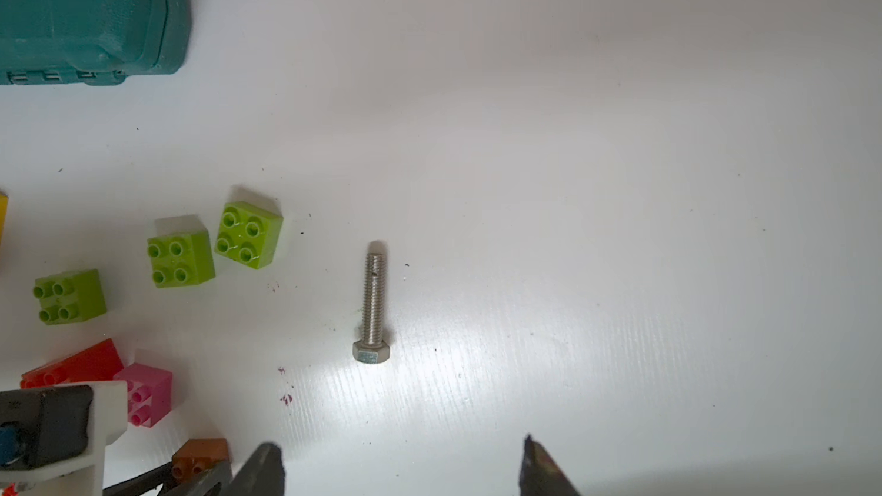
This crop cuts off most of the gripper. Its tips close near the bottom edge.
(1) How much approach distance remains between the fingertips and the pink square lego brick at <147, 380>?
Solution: about 5.8 inches
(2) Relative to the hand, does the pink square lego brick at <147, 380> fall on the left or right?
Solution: left
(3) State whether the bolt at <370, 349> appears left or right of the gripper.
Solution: left
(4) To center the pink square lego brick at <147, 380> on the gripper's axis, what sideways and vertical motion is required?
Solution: left 7.1 inches, then down 4.6 inches
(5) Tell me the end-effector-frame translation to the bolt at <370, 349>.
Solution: left 0.7 inches, then down 3.1 inches, then forward 5.3 inches
